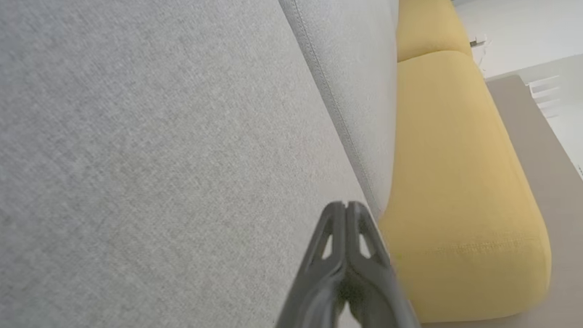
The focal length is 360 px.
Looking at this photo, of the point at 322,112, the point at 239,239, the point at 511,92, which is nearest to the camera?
the point at 239,239

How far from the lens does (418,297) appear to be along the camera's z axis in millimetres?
798

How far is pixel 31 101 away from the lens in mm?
138

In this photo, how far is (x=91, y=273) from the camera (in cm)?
14.3

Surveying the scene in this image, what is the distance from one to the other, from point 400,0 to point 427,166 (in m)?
1.922

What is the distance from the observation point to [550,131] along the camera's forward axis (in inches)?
50.44

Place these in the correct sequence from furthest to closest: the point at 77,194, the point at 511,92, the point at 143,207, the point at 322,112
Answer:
the point at 511,92, the point at 322,112, the point at 143,207, the point at 77,194

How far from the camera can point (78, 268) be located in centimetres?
14.0

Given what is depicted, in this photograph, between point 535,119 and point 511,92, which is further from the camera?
point 511,92

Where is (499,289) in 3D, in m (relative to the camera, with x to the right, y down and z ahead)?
(0.465, 0.283, 0.723)

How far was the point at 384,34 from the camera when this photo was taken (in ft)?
3.580

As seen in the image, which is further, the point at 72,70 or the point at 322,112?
the point at 322,112

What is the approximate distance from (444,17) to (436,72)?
65.3 centimetres

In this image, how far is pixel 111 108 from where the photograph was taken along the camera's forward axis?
0.540 feet

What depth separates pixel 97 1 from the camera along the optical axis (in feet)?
0.561

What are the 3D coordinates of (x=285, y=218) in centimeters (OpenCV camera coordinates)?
(-0.4, 4.1, 26.6)

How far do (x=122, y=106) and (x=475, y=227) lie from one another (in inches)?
28.95

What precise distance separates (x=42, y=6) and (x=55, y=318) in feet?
0.380

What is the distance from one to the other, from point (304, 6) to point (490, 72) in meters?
1.644

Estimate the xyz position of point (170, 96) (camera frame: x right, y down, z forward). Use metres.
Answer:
(-0.062, -0.035, 0.196)

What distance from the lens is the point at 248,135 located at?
0.248 m

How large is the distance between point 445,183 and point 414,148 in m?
0.192

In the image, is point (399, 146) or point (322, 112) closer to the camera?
point (322, 112)
